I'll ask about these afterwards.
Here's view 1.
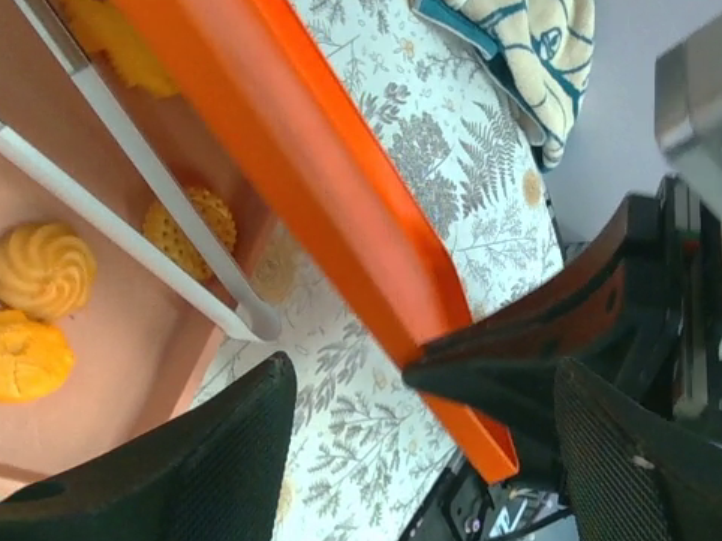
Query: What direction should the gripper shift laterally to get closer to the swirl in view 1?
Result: left
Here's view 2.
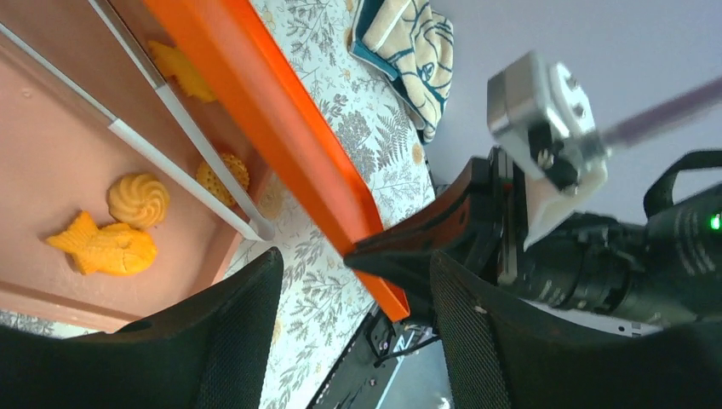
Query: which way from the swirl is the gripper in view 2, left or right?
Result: right
